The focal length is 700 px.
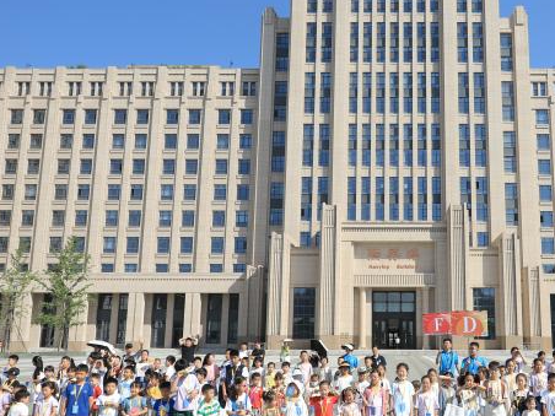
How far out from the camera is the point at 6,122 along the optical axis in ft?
248

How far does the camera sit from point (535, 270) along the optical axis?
61233 mm

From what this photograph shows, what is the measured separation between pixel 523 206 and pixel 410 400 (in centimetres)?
5181

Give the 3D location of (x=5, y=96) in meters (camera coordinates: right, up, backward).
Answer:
(-27.46, 11.61, -76.16)

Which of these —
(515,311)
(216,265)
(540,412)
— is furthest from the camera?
(216,265)

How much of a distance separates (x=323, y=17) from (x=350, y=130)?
40.7ft

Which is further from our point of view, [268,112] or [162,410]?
[268,112]

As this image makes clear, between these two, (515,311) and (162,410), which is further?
(515,311)

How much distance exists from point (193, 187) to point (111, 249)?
9845 millimetres

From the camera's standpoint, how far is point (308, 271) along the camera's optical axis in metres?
64.8

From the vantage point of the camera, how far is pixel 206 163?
71714mm

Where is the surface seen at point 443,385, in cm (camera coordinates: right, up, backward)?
(379, -405, -1583)

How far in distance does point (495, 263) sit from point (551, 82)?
20.5 meters

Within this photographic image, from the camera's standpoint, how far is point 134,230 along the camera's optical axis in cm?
7181

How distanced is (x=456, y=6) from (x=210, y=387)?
6018 centimetres

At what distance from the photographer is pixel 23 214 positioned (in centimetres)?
7394

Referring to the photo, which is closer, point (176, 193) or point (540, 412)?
point (540, 412)

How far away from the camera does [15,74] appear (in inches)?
3023

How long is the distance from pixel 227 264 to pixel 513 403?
180ft

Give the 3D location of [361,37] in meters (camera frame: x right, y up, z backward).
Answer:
(8.33, 16.97, -68.30)

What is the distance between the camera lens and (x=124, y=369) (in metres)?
17.3

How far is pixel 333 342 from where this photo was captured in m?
61.6

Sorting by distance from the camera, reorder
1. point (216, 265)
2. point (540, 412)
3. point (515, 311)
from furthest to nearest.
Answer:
point (216, 265), point (515, 311), point (540, 412)
